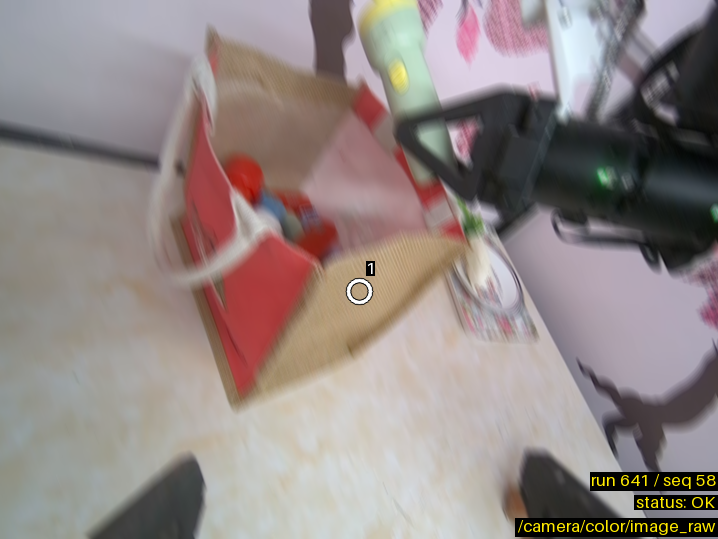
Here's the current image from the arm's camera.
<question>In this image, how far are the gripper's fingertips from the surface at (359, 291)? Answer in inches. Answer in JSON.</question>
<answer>{"value_in": 8}</answer>
